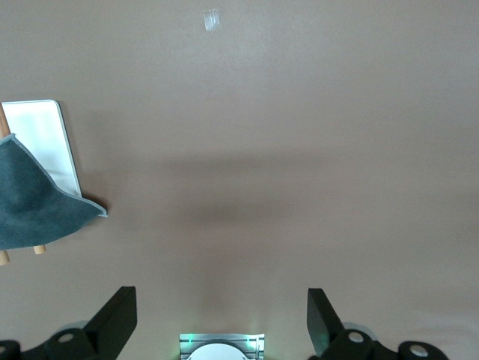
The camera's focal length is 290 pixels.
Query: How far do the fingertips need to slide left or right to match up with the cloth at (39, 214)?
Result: Left: 30.9 centimeters.
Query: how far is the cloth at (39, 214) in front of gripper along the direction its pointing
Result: 28.8 centimeters.
